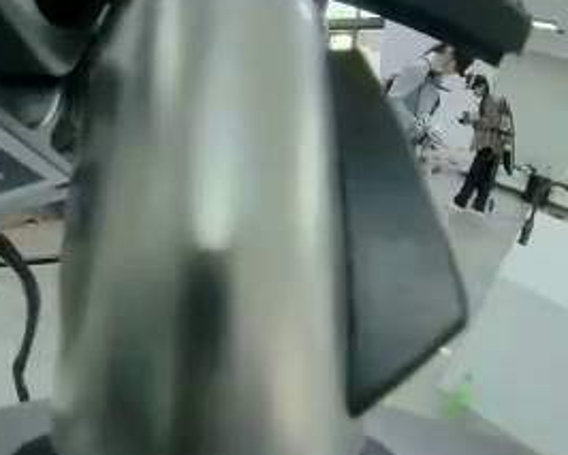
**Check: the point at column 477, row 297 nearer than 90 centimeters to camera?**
No.

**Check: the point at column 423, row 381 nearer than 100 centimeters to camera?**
No.

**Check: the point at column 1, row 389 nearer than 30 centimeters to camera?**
No.

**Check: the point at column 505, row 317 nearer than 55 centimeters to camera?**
No.

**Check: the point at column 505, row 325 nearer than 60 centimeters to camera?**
No.

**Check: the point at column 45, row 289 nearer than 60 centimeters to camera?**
No.

